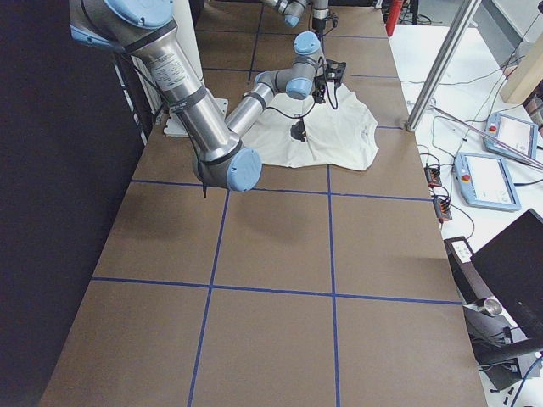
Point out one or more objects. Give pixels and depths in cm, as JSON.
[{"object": "black monitor", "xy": [510, 264], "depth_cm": 87.5}, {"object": "silver metal cup", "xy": [490, 306], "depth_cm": 106.7}, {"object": "aluminium frame post", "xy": [461, 26], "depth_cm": 104.3}, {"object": "red cylinder", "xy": [391, 22], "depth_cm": 203.8}, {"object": "wooden beam", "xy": [527, 75], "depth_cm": 158.6}]
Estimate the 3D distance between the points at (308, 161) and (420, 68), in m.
1.157
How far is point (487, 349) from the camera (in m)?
0.990
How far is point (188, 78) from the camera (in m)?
0.658
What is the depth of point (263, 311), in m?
0.977
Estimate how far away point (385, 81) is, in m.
1.656
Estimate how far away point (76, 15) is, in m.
0.627
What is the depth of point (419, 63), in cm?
194.8
